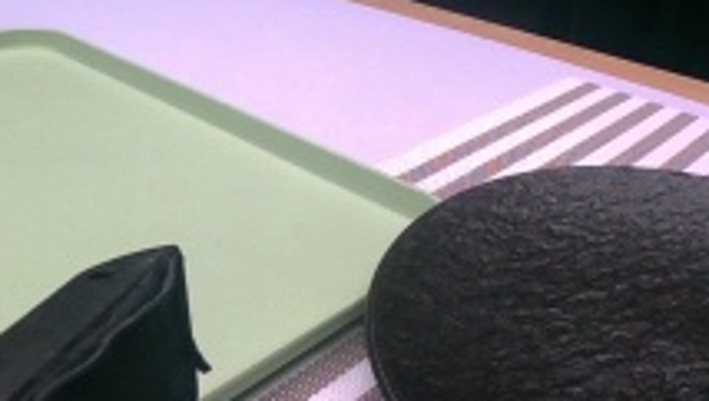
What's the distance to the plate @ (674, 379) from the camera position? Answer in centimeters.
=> Around 21.2 centimeters.
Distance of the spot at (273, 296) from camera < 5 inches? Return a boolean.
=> False
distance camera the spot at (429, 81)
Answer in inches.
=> Around 18.5 inches.
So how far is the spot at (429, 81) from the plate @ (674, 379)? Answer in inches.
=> Around 11.5 inches.
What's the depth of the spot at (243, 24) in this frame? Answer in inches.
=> Around 22.4 inches.
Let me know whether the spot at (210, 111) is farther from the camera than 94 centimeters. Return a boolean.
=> False
